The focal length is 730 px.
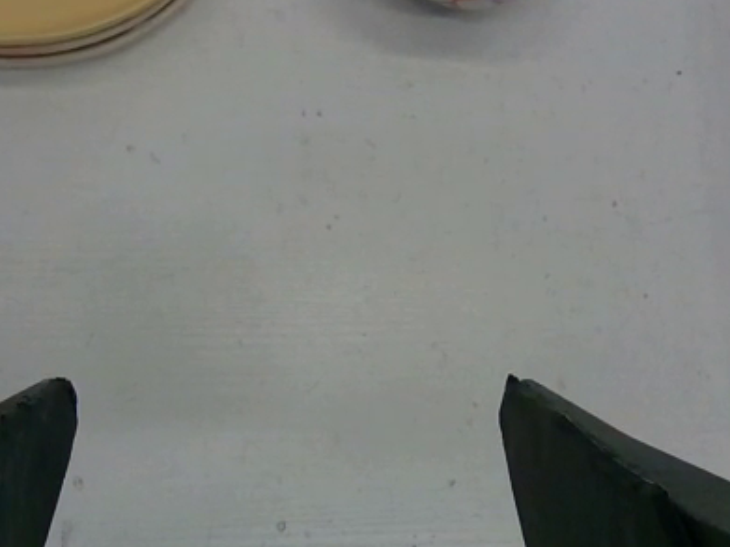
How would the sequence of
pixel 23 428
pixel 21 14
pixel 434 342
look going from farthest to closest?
pixel 434 342
pixel 21 14
pixel 23 428

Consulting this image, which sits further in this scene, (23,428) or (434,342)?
(434,342)

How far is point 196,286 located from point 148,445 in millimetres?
76

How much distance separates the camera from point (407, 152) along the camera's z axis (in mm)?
380

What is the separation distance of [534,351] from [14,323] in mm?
252

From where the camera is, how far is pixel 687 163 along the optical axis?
0.429m

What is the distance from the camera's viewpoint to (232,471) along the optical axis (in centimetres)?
32.5

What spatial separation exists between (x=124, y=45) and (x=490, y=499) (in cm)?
28.3

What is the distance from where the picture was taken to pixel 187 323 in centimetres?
33.2

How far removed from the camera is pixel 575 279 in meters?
0.394

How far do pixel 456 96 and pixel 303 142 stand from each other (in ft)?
0.293

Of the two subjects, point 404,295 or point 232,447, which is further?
point 404,295

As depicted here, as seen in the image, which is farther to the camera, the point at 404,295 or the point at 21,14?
the point at 404,295

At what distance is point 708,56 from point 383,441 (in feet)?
0.991

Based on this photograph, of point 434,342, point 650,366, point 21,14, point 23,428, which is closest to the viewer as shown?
point 23,428

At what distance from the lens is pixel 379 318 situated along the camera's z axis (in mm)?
359

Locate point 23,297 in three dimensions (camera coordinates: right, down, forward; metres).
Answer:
(-0.152, 0.011, 0.314)

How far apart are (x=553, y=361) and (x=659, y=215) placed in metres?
0.108

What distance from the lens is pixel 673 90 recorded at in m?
0.436

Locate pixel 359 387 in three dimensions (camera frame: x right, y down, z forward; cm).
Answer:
(-0.3, 5.5, 34.9)

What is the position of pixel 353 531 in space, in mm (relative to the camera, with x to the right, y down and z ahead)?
(-5, 121, 336)

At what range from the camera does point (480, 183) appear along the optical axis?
0.389 m

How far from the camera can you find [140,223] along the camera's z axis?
0.334 meters
